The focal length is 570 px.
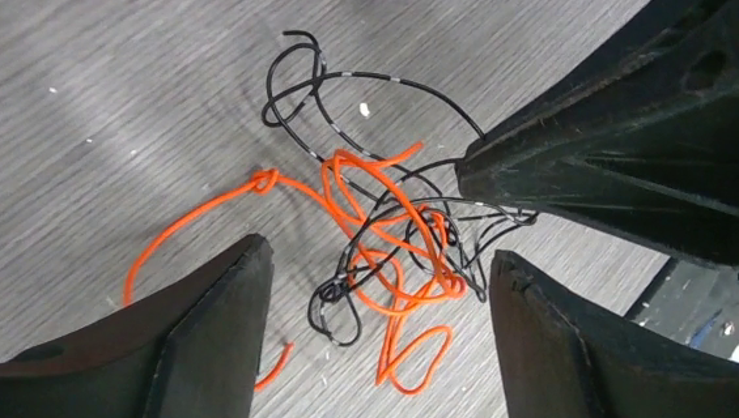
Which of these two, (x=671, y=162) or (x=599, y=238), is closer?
(x=671, y=162)

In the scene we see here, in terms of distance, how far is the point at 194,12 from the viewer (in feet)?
0.542

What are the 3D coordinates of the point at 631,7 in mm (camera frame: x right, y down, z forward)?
(127, -98, 264)

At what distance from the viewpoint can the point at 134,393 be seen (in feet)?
0.224

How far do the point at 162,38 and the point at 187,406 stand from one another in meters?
0.114

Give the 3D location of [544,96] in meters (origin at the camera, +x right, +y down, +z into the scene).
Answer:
(0.048, -0.031, 0.151)

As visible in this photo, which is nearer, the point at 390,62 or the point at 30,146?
the point at 30,146

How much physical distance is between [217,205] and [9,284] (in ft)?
0.194

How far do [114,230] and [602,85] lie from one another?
0.456ft

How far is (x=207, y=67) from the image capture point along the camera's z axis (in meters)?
0.170

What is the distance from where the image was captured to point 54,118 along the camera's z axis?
6.03 inches

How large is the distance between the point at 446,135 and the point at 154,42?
0.111 m

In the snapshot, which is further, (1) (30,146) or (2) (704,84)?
(1) (30,146)

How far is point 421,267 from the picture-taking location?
22.7 centimetres

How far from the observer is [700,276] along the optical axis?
34.0cm

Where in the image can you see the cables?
[385,214]

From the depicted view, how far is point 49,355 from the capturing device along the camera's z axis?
0.235ft

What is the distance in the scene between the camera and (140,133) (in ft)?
0.540
